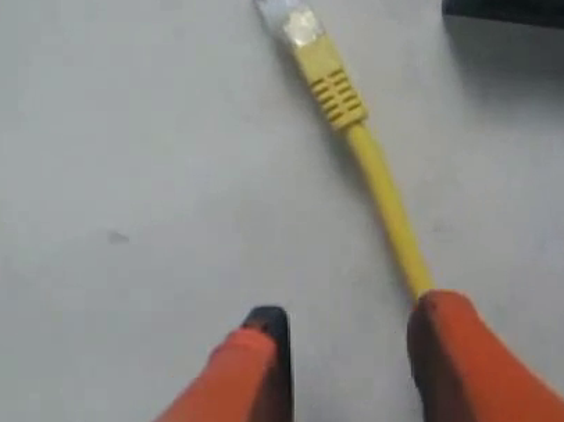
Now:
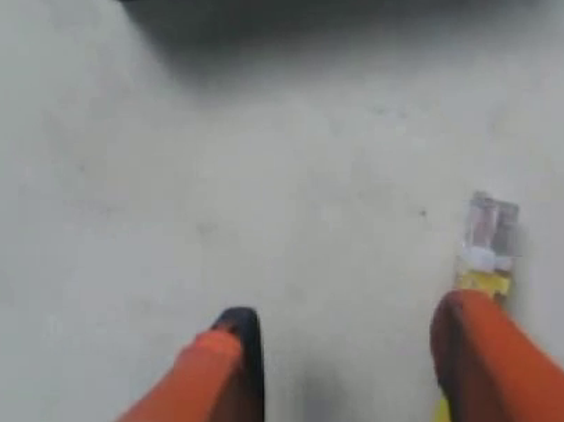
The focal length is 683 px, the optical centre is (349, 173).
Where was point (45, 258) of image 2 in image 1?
[296, 208]
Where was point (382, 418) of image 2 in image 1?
out of view
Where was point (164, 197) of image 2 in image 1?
[416, 189]
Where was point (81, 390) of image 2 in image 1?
hidden
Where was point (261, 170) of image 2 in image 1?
[508, 192]
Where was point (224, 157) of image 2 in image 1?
[480, 170]
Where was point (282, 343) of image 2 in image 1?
hidden
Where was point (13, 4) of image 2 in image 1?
out of view
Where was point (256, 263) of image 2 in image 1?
[474, 275]
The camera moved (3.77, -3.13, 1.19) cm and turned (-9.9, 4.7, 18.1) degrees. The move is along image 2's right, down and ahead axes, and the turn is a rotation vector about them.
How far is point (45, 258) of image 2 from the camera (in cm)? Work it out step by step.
In image 1: (296, 208)
Lens distortion: small
Corrected for the turn = (296, 208) rotated by (9.9, -4.7, -18.1) degrees = (235, 115)
Parallax in x = 235 − 45 = 190 px
Pixels from centre = 235 − 349 = -114 px
Depth = (focal length × move right − pixels from centre × move ahead) ÷ parallax = (683 × 3.77 − (-114) × 1.19) ÷ 190 = (2574.91 − (-135.66)) ÷ 190 = 2710.57 ÷ 190 = 14.3 cm
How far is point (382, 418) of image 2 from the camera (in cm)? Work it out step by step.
In image 1: out of view, so can't triangulate
Depth ≈ 15.9 cm
